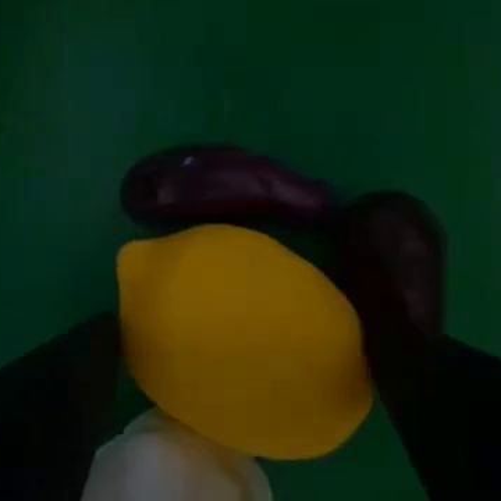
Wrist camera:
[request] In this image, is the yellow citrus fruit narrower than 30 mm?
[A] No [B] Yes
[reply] A
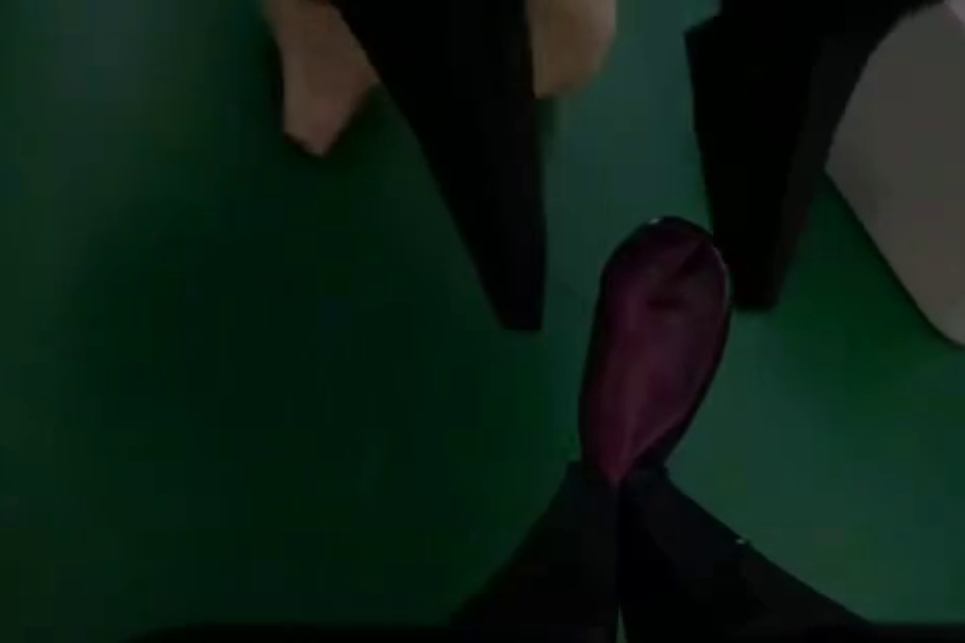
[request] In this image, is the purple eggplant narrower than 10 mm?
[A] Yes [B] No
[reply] B
